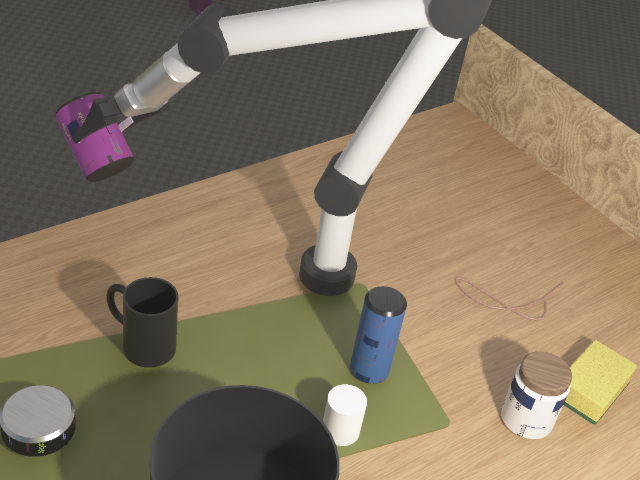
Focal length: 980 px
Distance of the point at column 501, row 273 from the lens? 148 centimetres
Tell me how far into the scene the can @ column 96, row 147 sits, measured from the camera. 136 centimetres
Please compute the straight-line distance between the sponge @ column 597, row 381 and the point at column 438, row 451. 24 centimetres
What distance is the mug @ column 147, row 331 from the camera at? 121 centimetres
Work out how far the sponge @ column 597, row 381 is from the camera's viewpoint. 129 centimetres
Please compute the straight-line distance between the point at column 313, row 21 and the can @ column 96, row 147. 40 centimetres
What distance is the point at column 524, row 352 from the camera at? 136 centimetres
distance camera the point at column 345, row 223 132 centimetres
